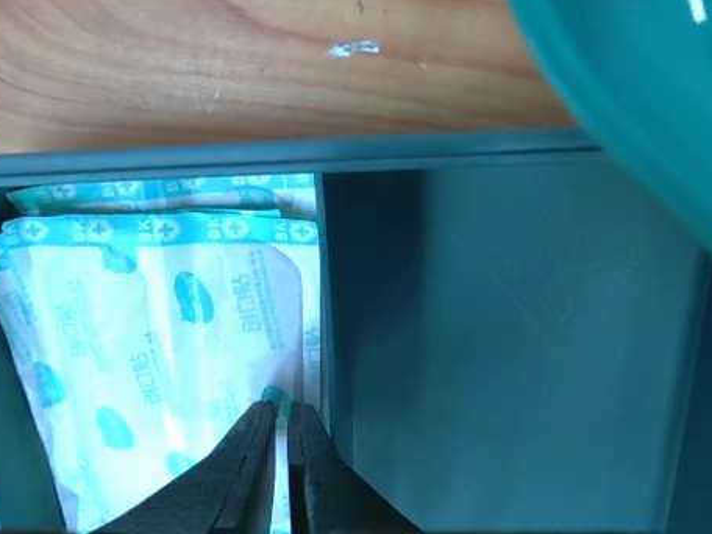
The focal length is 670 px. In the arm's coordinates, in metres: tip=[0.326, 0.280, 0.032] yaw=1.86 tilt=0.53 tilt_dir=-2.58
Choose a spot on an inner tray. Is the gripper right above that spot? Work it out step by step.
Inner tray: pixel (559, 369)
Going straight down, the gripper lands at: (287, 402)
Error right in the picture ≈ 0.059 m
Error up in the picture ≈ 0.013 m
Picture right, in the arm's axes = (cos(yaw), sin(yaw)) = (cos(1.86), sin(1.86)) = (-0.285, 0.958)
Picture up, in the arm's axes = (-sin(yaw), cos(yaw)) = (-0.958, -0.285)
Move = error right × picture right + error up × picture up = 0.059 × (-0.285, 0.958) + 0.013 × (-0.958, -0.285) = (-0.029, 0.053) m
Goal = tip + move = (0.326, 0.280) + (-0.029, 0.053) = (0.297, 0.333) m
Distance to move = √((-0.029)² + 0.053²) = 0.060 m
Lined up (within 0.02 m)? 0.060 ≥ 0.02, so no
